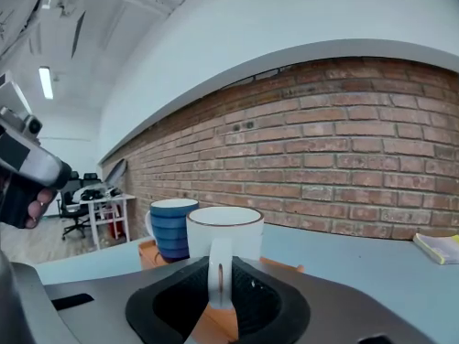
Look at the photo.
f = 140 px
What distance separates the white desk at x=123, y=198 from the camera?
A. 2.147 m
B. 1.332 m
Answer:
B
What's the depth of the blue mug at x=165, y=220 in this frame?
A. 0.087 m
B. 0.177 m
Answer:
B
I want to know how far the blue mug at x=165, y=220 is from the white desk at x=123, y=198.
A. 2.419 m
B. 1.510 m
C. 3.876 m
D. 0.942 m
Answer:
B
